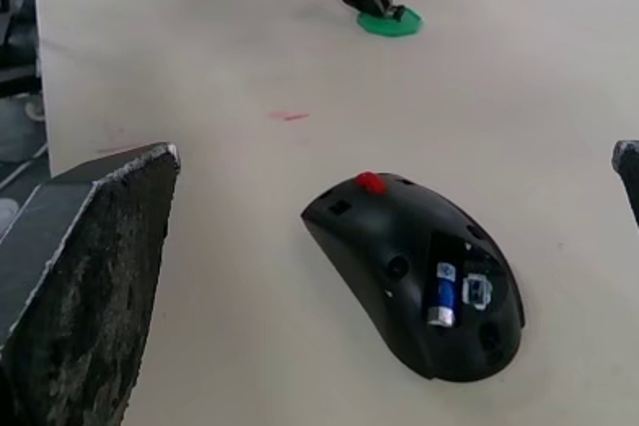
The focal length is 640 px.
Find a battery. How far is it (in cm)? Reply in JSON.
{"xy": [442, 302], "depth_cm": 23.8}
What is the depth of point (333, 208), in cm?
28.1
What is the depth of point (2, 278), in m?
0.061
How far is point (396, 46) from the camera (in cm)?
43.9
